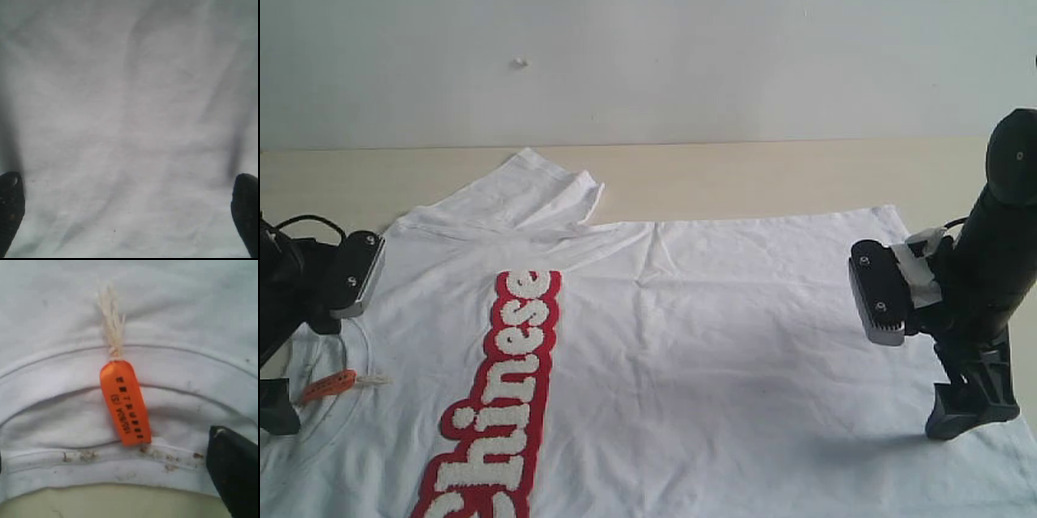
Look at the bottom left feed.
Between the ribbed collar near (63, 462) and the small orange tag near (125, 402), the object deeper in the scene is the ribbed collar.
